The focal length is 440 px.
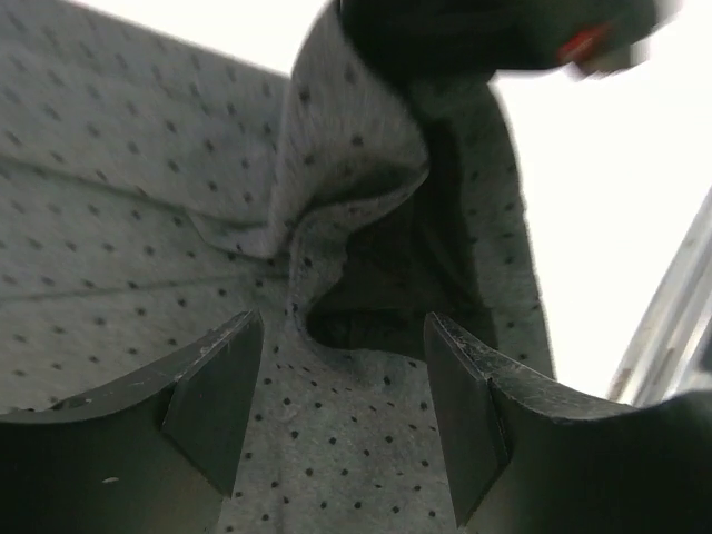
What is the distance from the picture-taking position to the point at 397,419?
0.241 m

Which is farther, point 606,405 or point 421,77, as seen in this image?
point 421,77

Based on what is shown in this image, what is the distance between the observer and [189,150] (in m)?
0.232

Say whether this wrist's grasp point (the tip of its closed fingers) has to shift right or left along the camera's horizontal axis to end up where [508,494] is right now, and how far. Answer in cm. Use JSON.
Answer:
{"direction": "right", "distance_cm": 3.1}

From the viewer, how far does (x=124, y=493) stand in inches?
2.63

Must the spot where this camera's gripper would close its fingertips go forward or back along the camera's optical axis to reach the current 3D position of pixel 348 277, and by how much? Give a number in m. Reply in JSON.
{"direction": "forward", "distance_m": 0.068}

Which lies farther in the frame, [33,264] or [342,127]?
[33,264]

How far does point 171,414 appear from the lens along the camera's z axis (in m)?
0.083

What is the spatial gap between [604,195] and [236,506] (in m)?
0.301

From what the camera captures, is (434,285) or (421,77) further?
(434,285)

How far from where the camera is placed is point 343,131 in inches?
5.64

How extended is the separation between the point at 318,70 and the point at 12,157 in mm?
189

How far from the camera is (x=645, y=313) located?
0.960ft

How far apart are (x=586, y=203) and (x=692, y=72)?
0.414 feet

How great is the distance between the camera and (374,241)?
0.214m

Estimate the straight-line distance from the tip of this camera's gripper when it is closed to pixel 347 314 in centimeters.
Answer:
7.5

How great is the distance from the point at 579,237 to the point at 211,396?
0.265m

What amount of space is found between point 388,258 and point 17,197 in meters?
0.198

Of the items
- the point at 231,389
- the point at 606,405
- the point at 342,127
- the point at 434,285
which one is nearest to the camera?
the point at 606,405

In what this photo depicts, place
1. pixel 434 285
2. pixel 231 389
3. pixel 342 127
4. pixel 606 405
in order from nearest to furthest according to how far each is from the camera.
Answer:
pixel 606 405
pixel 231 389
pixel 342 127
pixel 434 285

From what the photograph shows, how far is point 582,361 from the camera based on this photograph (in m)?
0.285

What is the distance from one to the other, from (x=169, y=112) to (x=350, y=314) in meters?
0.147

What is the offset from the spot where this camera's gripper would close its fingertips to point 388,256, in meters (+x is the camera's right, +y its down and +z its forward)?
(0.021, -0.025, 0.068)

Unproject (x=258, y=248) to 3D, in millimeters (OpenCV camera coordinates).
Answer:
(-53, -13, 230)

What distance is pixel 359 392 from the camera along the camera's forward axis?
0.790 feet

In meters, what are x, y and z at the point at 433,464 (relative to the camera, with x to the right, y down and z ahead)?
(0.042, 0.108, 0.244)

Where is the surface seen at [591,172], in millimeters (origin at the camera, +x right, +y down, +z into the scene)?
(157, -68, 292)
